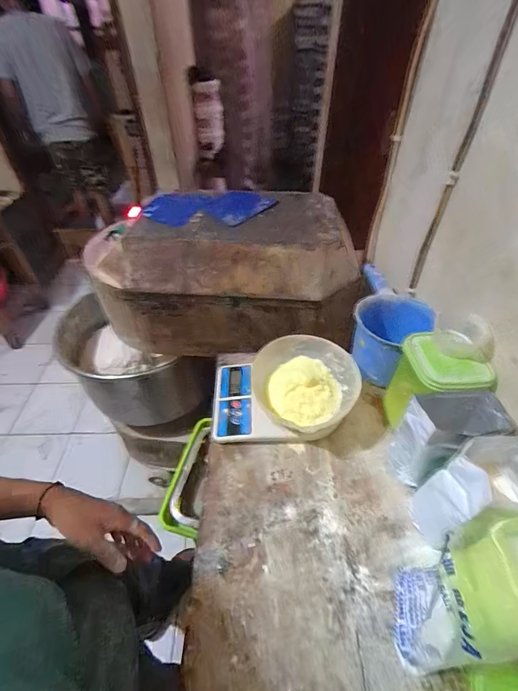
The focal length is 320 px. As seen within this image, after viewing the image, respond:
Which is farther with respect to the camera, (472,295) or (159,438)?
(159,438)

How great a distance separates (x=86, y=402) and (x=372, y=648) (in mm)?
1499

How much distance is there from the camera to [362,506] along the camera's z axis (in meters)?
0.45

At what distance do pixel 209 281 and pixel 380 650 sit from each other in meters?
0.62

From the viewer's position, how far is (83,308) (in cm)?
120.8

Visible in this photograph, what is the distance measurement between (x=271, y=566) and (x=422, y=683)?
186mm

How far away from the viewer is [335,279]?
703mm

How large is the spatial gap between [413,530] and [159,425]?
33.83 inches

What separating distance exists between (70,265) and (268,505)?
2.15m

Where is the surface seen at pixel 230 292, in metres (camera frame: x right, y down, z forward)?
(-0.062, -0.114, 0.690)

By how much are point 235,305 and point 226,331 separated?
0.255 feet

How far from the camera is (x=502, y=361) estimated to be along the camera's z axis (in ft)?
1.35

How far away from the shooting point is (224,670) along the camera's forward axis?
1.124ft

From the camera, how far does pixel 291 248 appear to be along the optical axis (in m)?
0.67

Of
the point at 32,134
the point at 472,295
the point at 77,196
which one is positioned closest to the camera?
the point at 472,295

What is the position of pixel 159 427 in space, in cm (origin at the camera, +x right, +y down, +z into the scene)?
(-33.8, 27.9, 109.9)

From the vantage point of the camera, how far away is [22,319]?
6.095 ft

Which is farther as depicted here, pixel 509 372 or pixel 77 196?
pixel 77 196

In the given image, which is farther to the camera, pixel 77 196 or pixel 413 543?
pixel 77 196

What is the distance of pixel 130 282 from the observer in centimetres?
69.3

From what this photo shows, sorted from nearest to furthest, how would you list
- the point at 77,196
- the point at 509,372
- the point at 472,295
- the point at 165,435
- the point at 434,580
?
the point at 434,580, the point at 509,372, the point at 472,295, the point at 165,435, the point at 77,196

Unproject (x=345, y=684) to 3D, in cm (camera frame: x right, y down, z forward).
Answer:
(9.0, 35.5, 33.8)

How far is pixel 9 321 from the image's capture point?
184.2 cm
